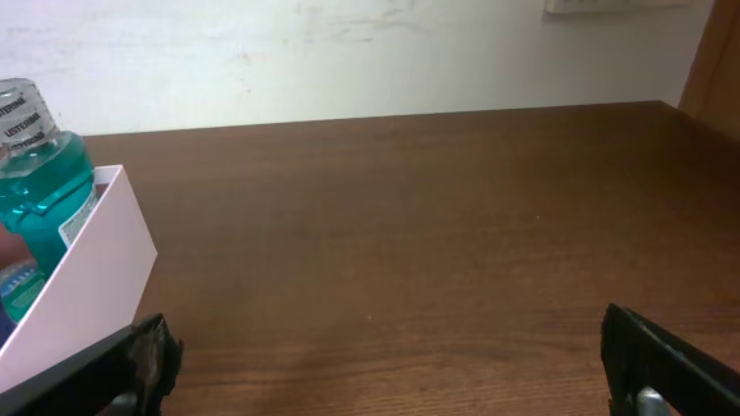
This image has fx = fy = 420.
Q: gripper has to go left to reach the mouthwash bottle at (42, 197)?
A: Yes
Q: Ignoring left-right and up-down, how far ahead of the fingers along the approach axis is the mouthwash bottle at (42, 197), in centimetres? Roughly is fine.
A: 14
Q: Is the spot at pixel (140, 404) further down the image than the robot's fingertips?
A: Yes
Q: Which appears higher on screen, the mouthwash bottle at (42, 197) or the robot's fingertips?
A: The mouthwash bottle at (42, 197)
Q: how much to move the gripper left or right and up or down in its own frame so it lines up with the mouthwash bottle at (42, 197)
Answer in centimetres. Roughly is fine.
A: 19 left, 4 down
